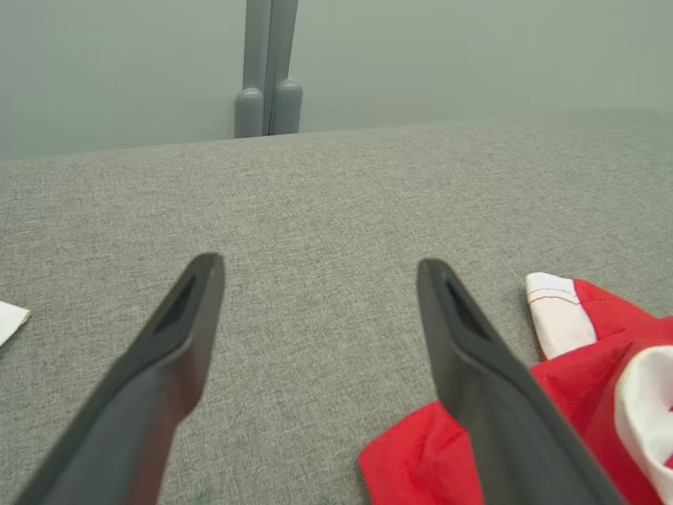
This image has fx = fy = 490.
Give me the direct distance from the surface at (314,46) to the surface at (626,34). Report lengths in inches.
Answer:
22.0 in
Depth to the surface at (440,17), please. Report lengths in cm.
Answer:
67.8 cm
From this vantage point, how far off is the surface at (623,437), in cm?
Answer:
16.3 cm
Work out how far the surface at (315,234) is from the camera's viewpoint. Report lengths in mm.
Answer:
284 mm
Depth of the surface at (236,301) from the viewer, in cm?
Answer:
24.0 cm
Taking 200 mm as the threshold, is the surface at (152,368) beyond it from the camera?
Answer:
no
